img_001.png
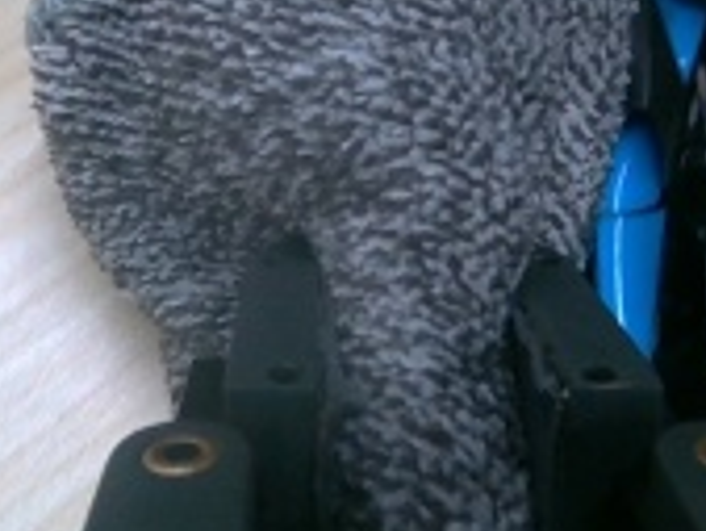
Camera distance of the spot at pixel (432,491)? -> roughly 7.7 cm
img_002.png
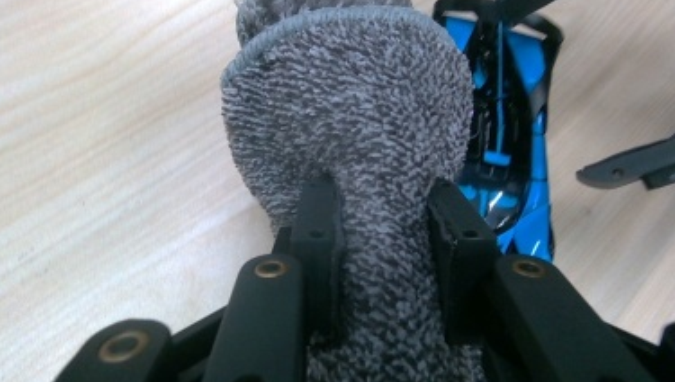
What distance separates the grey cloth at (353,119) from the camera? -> roughly 8.1 cm
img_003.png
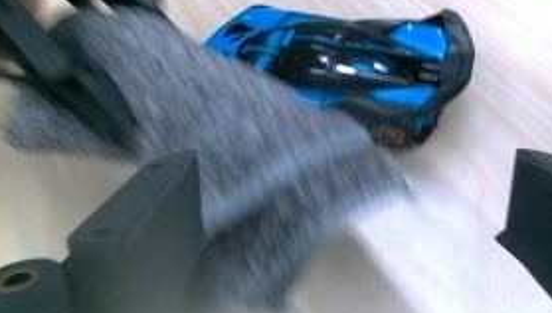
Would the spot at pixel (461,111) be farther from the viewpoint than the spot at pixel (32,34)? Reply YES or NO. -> YES
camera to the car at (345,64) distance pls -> roughly 20.5 cm
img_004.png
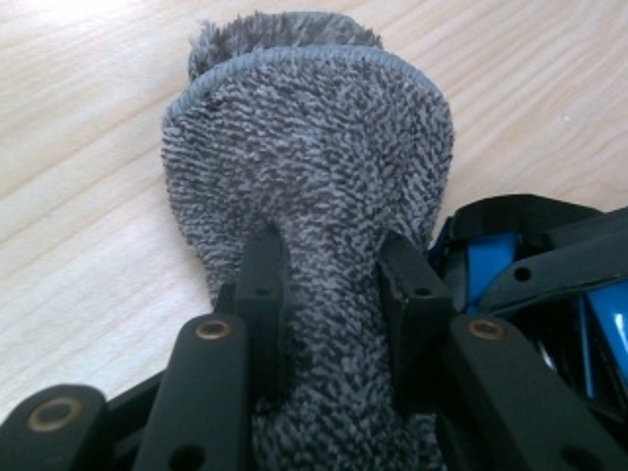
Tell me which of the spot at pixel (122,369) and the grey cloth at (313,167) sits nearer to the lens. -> the grey cloth at (313,167)
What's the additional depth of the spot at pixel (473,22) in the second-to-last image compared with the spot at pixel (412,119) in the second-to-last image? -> roughly 5.8 cm
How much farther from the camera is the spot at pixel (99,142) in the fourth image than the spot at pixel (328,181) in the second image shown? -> 4.4 cm
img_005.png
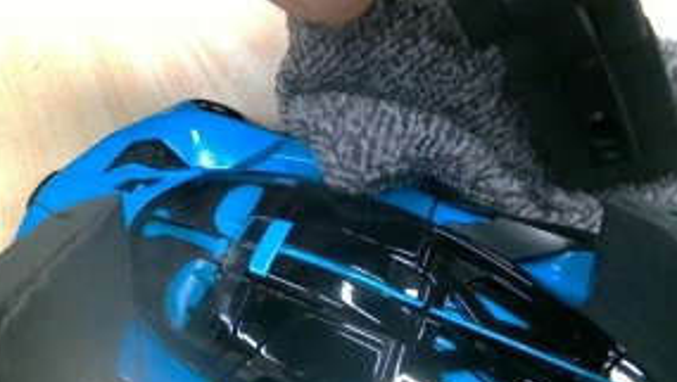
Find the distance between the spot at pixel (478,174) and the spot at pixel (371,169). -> roughly 2.3 cm
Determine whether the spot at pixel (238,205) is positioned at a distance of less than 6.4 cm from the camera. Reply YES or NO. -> NO
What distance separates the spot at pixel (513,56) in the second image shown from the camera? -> roughly 18.8 cm
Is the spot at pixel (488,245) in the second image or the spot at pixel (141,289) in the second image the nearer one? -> the spot at pixel (488,245) in the second image
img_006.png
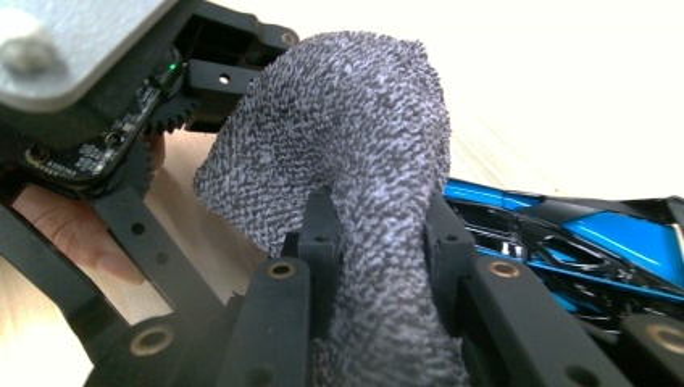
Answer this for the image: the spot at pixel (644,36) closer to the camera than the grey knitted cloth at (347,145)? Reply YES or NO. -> NO
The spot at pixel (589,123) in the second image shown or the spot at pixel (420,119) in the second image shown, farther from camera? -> the spot at pixel (589,123) in the second image shown
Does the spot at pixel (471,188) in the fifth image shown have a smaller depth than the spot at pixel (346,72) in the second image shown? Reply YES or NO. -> NO
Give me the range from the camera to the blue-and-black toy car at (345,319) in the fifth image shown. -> roughly 8.0 cm
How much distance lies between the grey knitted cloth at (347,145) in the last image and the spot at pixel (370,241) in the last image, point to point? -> roughly 2.4 cm
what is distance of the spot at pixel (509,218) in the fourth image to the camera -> roughly 11.7 cm
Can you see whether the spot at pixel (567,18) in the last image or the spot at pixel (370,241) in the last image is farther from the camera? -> the spot at pixel (567,18) in the last image
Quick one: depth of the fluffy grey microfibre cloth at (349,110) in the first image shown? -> roughly 8.4 cm
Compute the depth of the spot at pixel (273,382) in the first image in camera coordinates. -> roughly 7.0 cm
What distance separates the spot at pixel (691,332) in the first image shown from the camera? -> roughly 11.7 cm
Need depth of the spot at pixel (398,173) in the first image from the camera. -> roughly 8.5 cm
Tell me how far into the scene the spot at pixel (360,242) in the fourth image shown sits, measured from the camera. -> roughly 8.5 cm
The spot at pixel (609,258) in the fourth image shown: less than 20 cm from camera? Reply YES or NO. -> YES
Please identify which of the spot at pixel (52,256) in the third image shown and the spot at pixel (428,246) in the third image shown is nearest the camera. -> the spot at pixel (428,246) in the third image shown
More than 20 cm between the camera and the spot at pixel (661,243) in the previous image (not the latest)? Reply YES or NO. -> NO
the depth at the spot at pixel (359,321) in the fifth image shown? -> roughly 8.0 cm
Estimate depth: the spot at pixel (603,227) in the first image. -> roughly 12.2 cm
